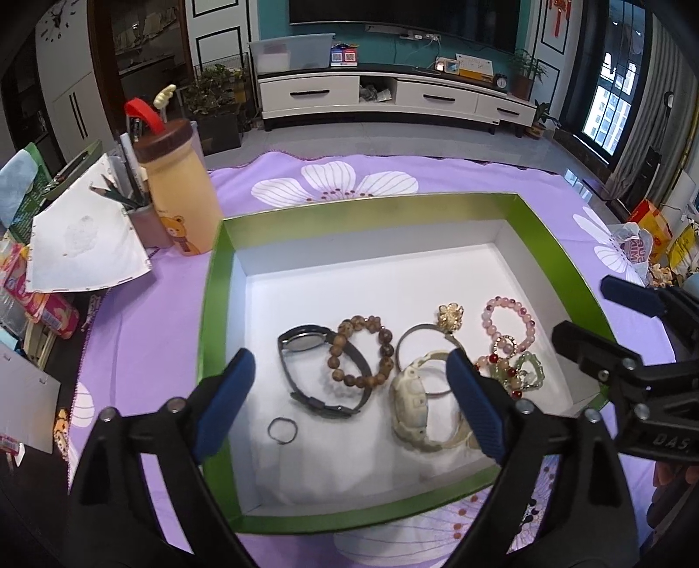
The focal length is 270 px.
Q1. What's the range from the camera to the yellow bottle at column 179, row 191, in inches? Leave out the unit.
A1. 8.2

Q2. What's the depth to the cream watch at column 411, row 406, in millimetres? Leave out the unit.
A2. 139

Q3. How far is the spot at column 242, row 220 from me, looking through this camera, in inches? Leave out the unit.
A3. 7.5

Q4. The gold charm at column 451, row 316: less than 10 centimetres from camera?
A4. No.

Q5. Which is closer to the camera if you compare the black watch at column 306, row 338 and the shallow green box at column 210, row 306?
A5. shallow green box

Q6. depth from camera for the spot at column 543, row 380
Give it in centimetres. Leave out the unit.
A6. 17.7

